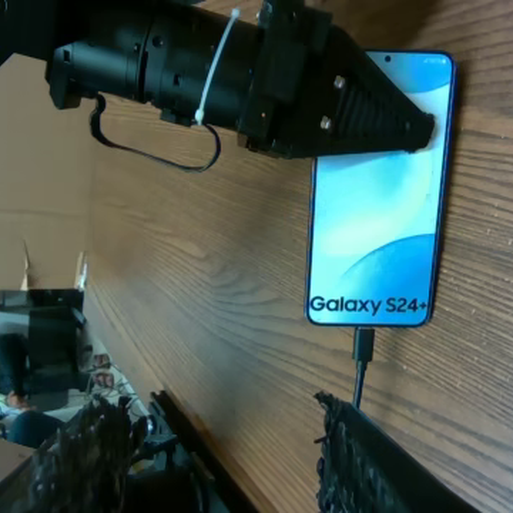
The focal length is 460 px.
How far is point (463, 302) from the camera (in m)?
0.26
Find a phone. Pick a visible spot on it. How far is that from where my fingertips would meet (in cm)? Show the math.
Where the fingertips would meet: at (230, 424), depth ≈ 9.5 cm
Phone: at (375, 190), depth ≈ 26.4 cm
Forward = object depth - fingertip depth = 26.4 - 9.5 = 16.9 cm
Right of the fingertips ≈ 8.3 cm
Down from the fingertips ≈ -7.1 cm
Distance = sqrt(forward^2 + right^2 + down^2) = sqrt(16.9^2 + 8.3^2 + (-7.1)^2) = 20.1 cm
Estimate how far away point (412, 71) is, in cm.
25.5
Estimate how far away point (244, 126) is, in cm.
22.3
